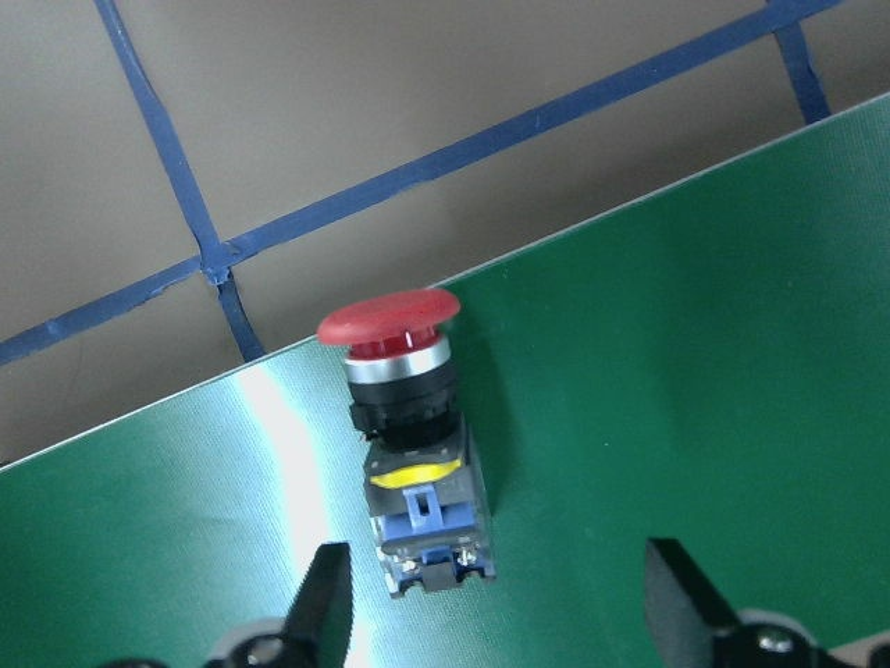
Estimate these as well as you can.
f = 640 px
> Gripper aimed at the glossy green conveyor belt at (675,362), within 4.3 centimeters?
nope
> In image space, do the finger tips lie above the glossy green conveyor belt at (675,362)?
nope
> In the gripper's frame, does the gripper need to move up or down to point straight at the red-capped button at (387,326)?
up
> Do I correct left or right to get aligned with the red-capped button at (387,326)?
left
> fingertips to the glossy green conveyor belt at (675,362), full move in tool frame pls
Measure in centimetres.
right: 6 centimeters / up: 5 centimeters / forward: 4 centimeters
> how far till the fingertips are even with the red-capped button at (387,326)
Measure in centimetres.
2 centimeters
